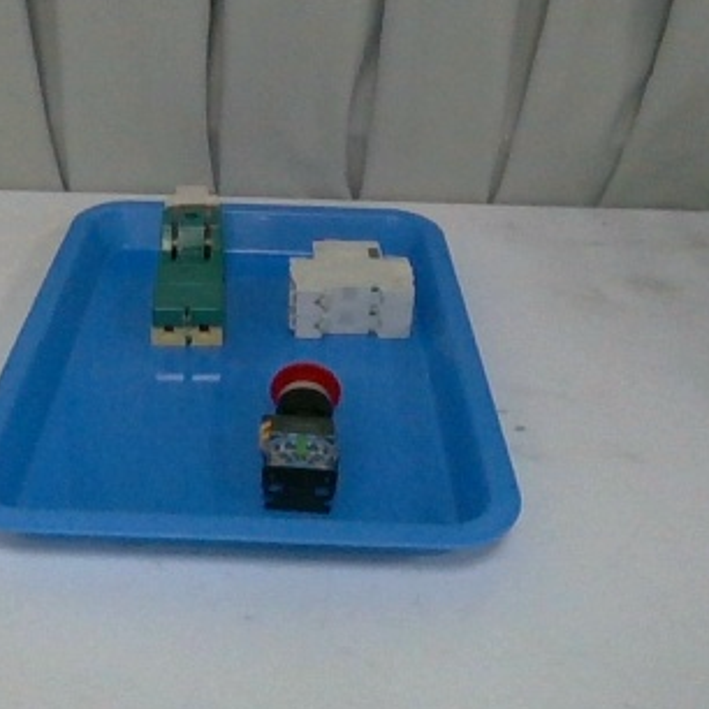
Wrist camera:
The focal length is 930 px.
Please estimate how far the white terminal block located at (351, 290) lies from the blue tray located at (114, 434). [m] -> I get 0.173 m.
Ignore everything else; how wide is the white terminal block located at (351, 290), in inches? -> Maybe 3.0 in.
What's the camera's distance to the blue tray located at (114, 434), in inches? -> Somewhere near 20.0 in.
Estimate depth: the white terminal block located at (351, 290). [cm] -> The camera is 57.9 cm from the white terminal block located at (351, 290).
